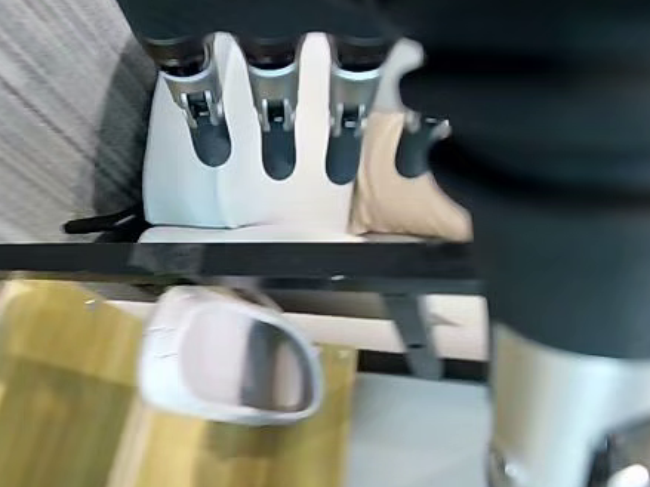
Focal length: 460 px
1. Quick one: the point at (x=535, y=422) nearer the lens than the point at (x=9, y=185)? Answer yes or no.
yes
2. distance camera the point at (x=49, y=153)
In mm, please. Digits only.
729
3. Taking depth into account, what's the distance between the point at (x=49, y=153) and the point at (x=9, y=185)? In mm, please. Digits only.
82
